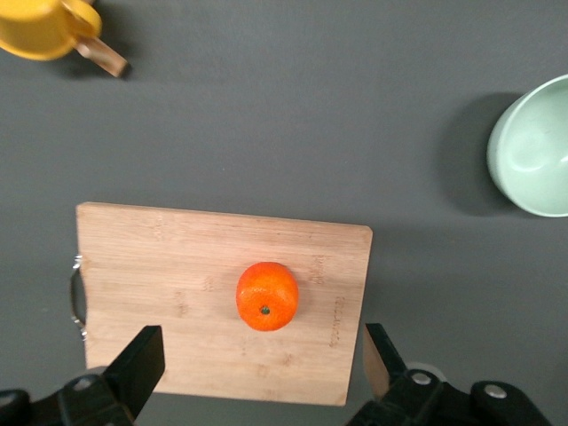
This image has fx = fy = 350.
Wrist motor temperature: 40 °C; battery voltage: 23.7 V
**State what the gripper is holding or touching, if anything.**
The gripper doesn't appear to be holding anything.

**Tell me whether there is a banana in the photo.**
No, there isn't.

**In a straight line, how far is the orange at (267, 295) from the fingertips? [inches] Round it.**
I estimate 7 inches.

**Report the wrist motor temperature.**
The wrist motor temperature is 40 °C.

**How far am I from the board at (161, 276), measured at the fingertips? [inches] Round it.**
I estimate 11 inches.

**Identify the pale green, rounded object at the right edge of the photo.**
It is a pale green bowl.

